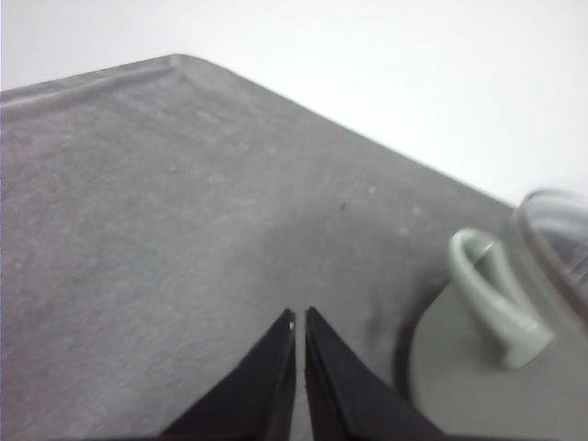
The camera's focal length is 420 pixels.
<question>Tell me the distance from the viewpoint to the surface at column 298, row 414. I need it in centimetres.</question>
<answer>about 25.2 centimetres</answer>
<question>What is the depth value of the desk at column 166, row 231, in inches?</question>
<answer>about 13.3 inches</answer>
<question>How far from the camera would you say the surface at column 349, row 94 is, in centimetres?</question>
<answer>about 70.8 centimetres</answer>
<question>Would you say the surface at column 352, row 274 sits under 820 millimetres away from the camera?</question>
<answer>yes</answer>
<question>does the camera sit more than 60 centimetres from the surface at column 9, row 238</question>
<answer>no</answer>
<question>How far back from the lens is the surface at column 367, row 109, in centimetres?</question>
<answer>about 71.4 centimetres</answer>
